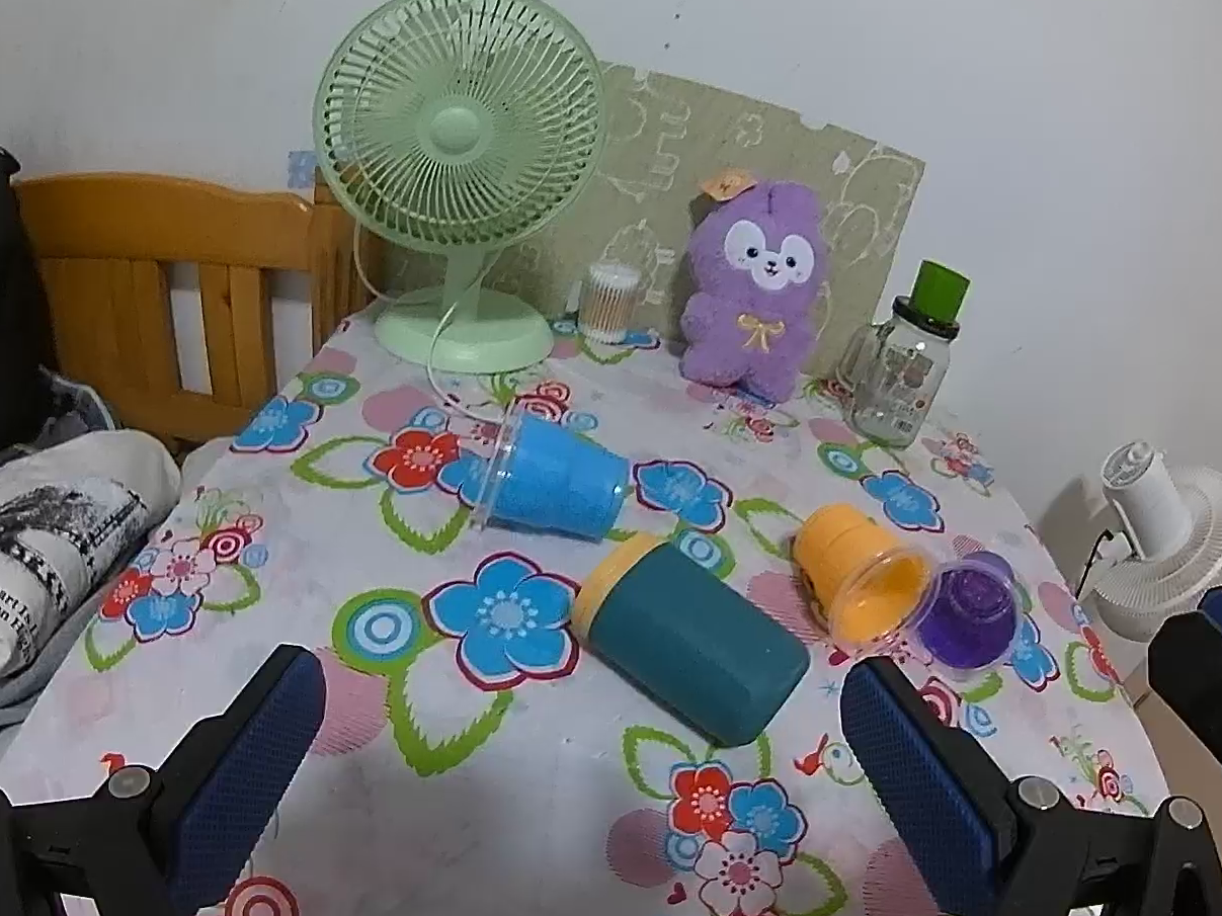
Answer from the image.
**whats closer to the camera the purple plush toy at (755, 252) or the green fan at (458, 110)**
the green fan

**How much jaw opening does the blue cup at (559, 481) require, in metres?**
0.079 metres

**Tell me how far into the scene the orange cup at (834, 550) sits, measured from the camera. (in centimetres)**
34.5 centimetres

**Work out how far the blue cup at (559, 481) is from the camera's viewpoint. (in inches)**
13.8 inches

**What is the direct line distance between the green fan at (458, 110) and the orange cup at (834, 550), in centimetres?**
37.6 centimetres

